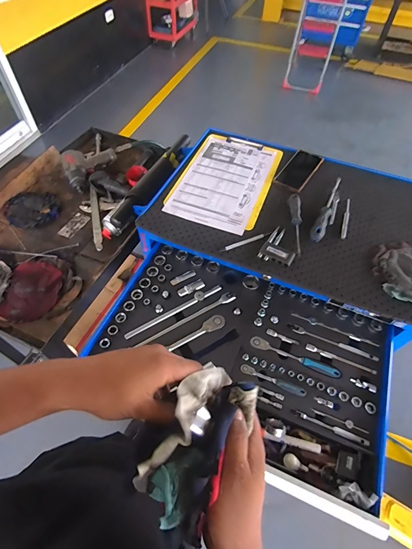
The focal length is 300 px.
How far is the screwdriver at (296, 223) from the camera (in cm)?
73.7
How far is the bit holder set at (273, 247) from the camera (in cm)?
70.1
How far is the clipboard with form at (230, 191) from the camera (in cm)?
84.1
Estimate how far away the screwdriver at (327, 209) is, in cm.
77.1
